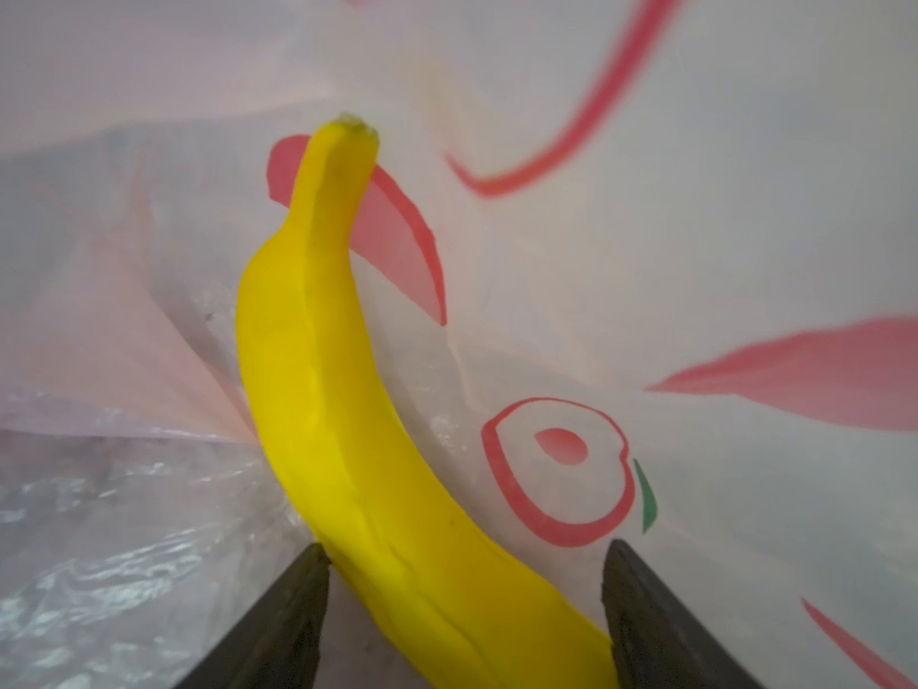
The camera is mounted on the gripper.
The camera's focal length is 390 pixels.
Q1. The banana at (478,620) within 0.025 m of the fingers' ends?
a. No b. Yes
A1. b

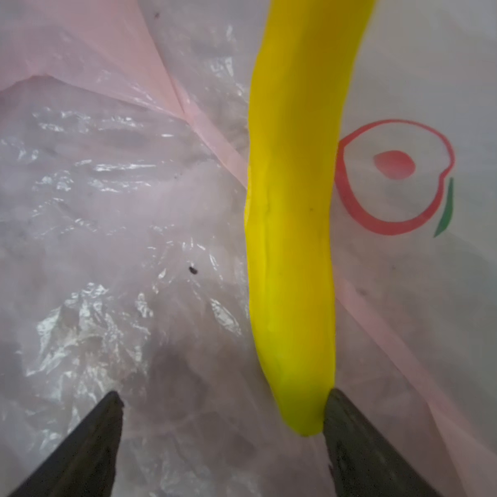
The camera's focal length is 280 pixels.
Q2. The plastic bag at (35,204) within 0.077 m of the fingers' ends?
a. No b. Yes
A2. a

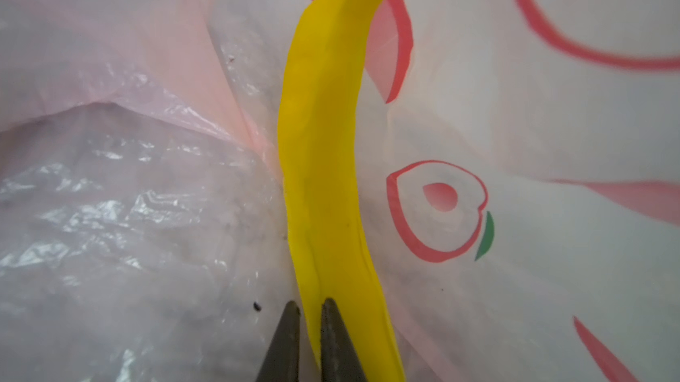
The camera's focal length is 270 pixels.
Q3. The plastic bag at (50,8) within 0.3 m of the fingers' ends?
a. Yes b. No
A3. a

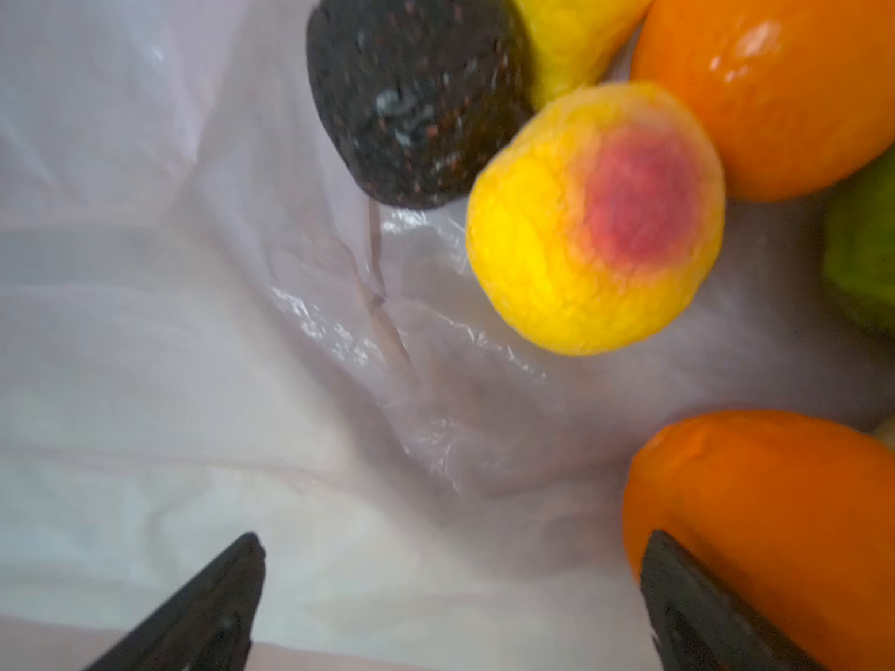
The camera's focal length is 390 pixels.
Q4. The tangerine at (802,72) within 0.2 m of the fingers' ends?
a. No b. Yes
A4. b

